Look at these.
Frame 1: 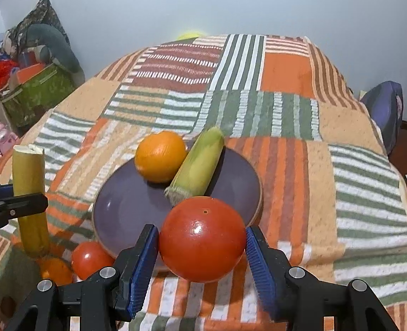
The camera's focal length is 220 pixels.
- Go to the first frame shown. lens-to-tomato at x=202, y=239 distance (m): 0.103
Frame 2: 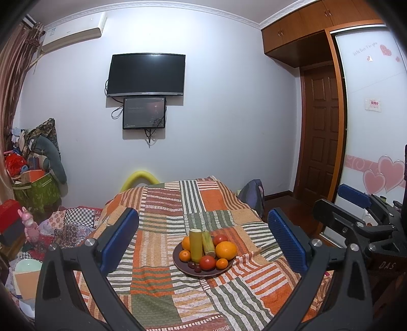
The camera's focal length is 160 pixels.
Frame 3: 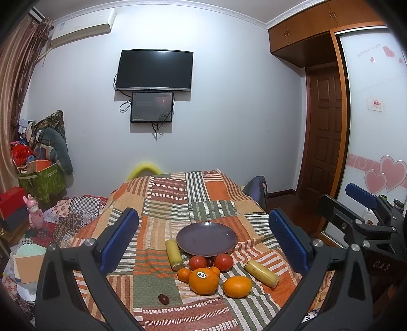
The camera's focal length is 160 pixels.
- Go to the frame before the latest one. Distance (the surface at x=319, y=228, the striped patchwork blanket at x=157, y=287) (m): 1.467
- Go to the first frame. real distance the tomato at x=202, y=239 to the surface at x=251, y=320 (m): 0.100
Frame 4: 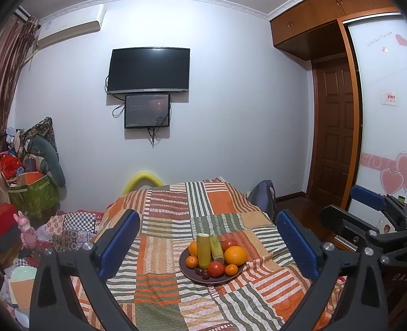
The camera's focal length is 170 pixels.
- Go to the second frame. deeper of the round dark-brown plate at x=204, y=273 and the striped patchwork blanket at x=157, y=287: round dark-brown plate
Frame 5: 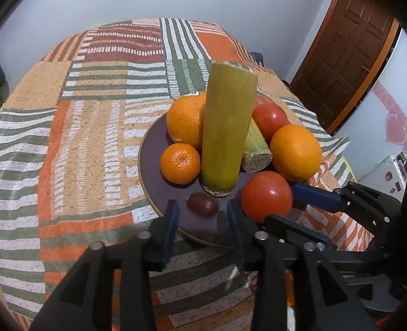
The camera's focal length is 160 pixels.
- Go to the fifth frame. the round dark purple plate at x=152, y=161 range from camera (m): 0.154
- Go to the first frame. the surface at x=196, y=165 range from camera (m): 0.232
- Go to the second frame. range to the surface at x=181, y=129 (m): 1.485
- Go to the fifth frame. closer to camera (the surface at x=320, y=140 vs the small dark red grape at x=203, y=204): small dark red grape at x=203, y=204
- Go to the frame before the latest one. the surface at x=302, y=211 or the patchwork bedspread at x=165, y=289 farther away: surface at x=302, y=211
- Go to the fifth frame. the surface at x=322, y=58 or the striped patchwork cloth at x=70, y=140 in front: striped patchwork cloth at x=70, y=140
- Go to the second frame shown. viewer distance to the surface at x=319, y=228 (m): 1.089
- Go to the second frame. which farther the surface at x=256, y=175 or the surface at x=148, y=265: surface at x=256, y=175
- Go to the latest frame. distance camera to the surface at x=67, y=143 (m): 0.150
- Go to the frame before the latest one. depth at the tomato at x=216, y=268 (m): 0.375
